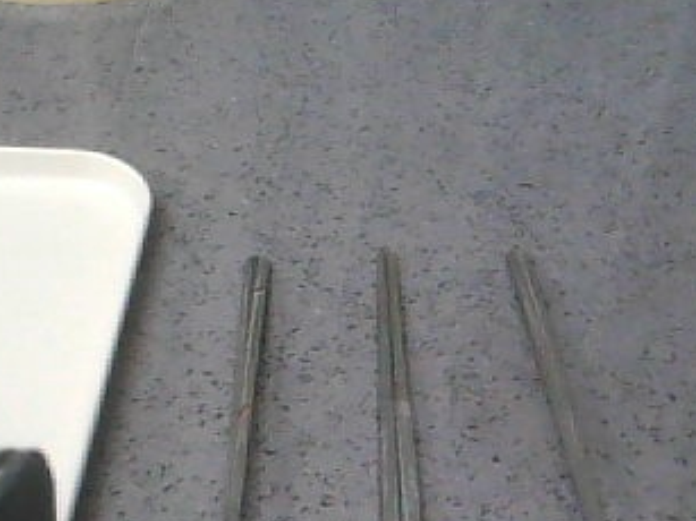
Input: Between the point at [638, 10] and the point at [540, 121], what's closest to the camera?
Output: point at [540, 121]
Input: Between the point at [66, 266] and the point at [193, 501], what's closest to the camera?
Output: point at [193, 501]
Input: Between the point at [538, 214] and the point at [173, 483], what's closest to the camera?
Output: point at [173, 483]
Input: What distance is there between the point at [540, 121] and the point at [66, 266] (inches)? Digits only.
Output: 8.4
Input: What distance separates the point at [85, 406] from the camera (inches)? Digits only.
Output: 14.1
